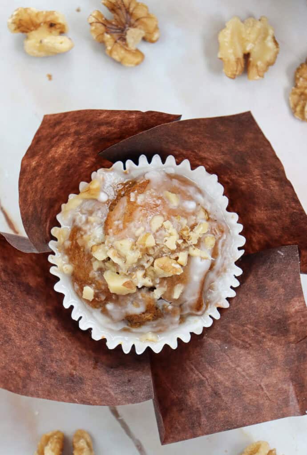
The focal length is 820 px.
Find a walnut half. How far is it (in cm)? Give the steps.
Position in the image: (41, 31)
Edge pixels: (12, 14), (71, 48)
Apparent size = sqrt((71 - 12)^2 + (48 - 14)^2) = 68 px
Physical size ≈ 2.6 cm
Depth = focal length * physical size / apparent size = 820 * 2.6 / 68 = 31.4 cm
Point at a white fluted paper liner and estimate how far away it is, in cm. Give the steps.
Position in the image: (190, 321)
Edge pixels: (108, 347), (216, 176)
Apparent size = sqrt((216 - 108)^2 + (347 - 176)^2) = 202 px
Physical size ≈ 7.2 cm
Depth = focal length * physical size / apparent size = 820 * 7.2 / 202 = 29.2 cm
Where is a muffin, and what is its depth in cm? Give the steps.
Position in the image: (146, 247)
Edge pixels: (61, 212), (236, 284)
Apparent size = sqrt((236 - 61)^2 + (284 - 212)^2) = 189 px
Physical size ≈ 6.6 cm
Depth = focal length * physical size / apparent size = 820 * 6.6 / 189 = 28.6 cm
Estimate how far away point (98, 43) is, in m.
0.32
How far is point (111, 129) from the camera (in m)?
0.28
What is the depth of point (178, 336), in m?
0.29
